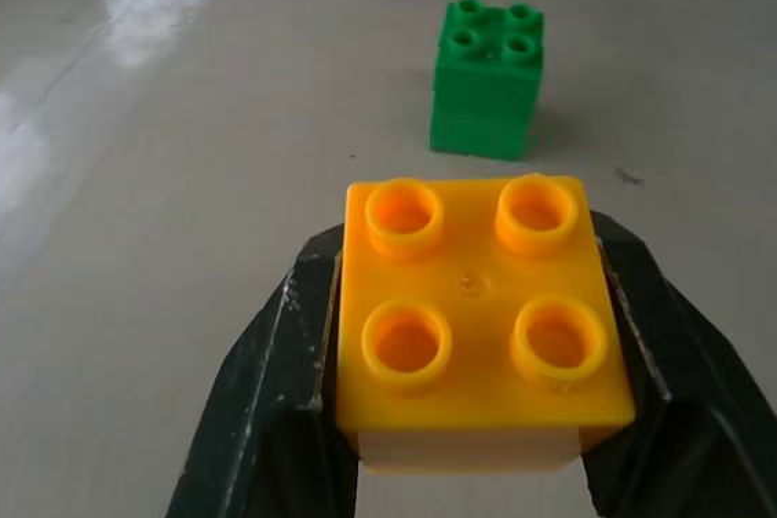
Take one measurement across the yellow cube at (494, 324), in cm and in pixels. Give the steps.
True span ≈ 3.4 cm
Opposite edges: (341, 328), (614, 321)
Span in pixels = √((614 − 341)² + (328 − 321)²) = 273 px
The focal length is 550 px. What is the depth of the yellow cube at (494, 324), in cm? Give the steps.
Depth = focal length × true span ÷ span in pixels = 550 × 3.4 ÷ 273 = 6.8 cm
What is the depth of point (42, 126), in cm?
19.6
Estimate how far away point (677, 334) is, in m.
0.064
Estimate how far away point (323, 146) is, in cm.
18.4
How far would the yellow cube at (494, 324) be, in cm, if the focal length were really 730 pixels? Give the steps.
Depth = focal length × true span ÷ span in pixels = 730 × 3.4 ÷ 273 = 9.1 cm
